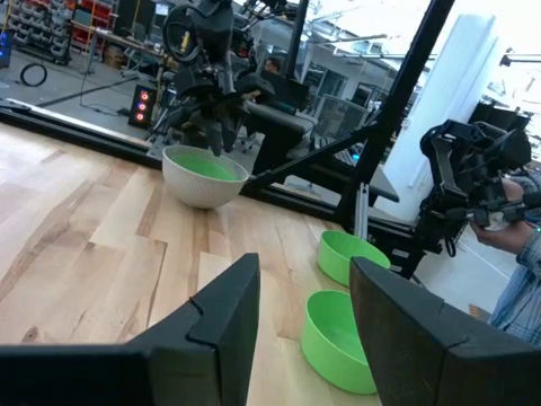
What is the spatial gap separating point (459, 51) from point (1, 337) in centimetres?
367.7

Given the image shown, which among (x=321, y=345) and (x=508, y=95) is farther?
(x=508, y=95)

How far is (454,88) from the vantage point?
10.474 feet

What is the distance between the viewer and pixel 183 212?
59.7 centimetres

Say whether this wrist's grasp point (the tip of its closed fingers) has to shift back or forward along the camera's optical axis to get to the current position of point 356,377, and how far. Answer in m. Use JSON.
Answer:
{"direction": "forward", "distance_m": 0.230}

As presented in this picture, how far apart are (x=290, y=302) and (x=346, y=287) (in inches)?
5.23

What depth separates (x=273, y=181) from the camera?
2.648 feet

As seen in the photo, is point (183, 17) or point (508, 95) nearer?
point (183, 17)

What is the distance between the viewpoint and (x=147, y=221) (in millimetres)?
530

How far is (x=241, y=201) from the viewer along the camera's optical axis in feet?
2.467

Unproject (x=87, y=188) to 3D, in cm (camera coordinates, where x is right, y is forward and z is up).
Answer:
(-27.5, 54.8, 2.1)

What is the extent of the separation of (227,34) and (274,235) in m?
0.335

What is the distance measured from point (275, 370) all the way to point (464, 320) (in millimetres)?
320

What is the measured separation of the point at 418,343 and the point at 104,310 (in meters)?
0.335

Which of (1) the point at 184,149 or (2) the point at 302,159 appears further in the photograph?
(2) the point at 302,159

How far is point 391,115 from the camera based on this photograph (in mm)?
737

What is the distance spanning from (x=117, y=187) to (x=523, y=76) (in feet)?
12.180

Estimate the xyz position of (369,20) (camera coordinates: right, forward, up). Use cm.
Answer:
(107.2, 396.3, 198.0)

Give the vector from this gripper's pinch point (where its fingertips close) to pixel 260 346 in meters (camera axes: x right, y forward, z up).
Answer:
(-0.021, 0.270, -0.130)

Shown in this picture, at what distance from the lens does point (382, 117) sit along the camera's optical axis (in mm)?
743

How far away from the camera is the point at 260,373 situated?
34.1cm

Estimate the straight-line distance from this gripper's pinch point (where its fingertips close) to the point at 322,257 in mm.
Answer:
480

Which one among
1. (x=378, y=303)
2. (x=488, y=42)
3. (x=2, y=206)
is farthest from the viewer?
(x=488, y=42)

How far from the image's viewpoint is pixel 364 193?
80.8 centimetres

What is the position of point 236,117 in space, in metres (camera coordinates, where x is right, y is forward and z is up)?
(-0.060, 0.638, 0.148)

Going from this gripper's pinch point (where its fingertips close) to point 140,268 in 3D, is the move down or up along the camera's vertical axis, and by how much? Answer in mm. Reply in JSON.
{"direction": "down", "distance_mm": 55}

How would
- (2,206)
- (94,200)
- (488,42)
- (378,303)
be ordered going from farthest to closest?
(488,42) → (94,200) → (2,206) → (378,303)
